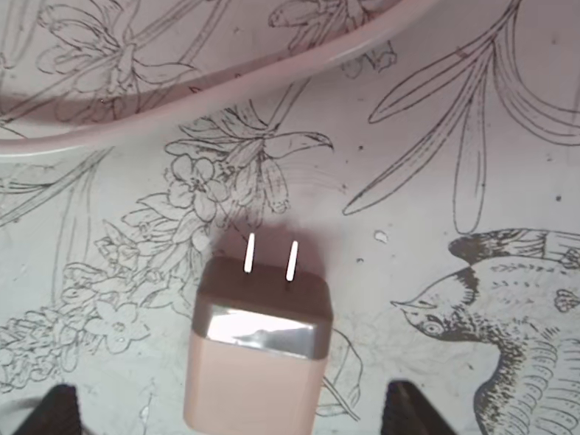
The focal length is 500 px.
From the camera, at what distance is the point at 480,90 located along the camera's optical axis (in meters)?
0.159

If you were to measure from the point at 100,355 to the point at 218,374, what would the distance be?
5.6cm

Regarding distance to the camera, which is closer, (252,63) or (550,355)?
(252,63)

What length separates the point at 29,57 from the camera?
152 mm

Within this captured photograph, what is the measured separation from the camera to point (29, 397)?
0.189 m

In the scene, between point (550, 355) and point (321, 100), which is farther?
point (550, 355)

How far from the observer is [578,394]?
0.189 metres

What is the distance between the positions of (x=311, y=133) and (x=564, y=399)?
11.9 centimetres

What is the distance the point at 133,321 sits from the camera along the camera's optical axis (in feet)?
0.592

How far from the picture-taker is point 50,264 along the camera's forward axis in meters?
0.174

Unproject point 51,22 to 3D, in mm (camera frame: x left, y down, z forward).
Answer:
(79, -60, 149)

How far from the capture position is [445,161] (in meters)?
0.165

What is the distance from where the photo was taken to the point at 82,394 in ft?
0.620

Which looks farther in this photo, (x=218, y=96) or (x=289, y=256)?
(x=289, y=256)

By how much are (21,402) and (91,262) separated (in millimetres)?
61

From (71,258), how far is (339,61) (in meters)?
0.112

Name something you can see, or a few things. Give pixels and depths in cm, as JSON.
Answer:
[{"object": "pink wall charger", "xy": [258, 360], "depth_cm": 15.2}]

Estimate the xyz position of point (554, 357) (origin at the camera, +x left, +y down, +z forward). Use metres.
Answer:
(-0.085, 0.040, 0.185)
